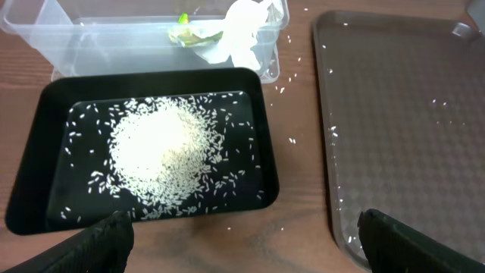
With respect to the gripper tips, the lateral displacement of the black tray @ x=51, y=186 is 225 mm to the left.
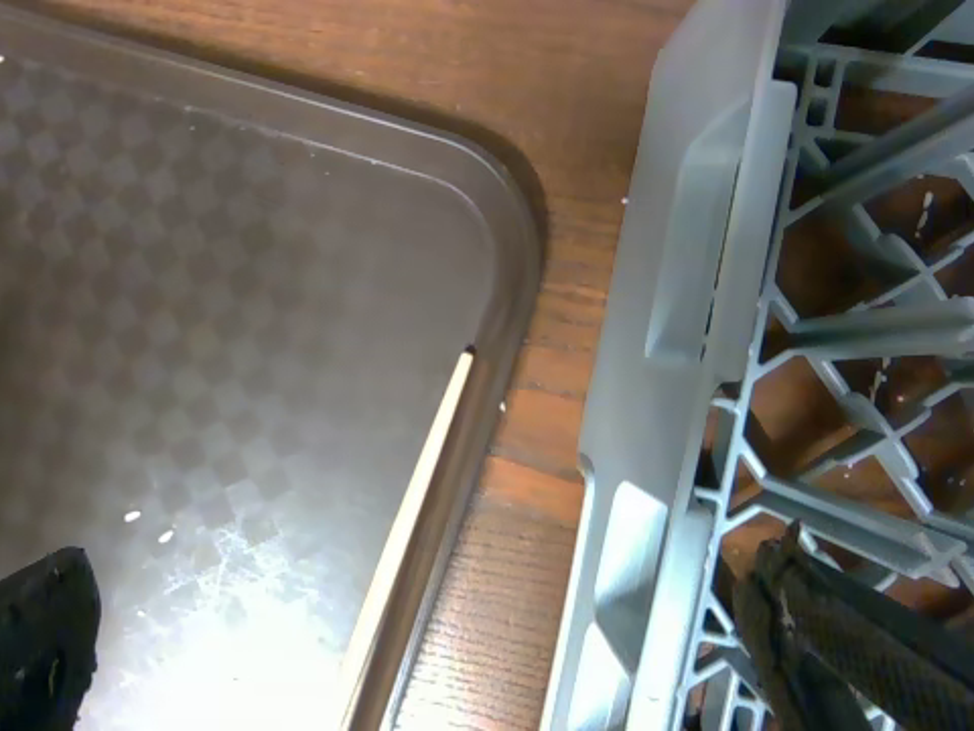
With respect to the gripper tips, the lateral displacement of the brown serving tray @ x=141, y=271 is 105 mm to the left.
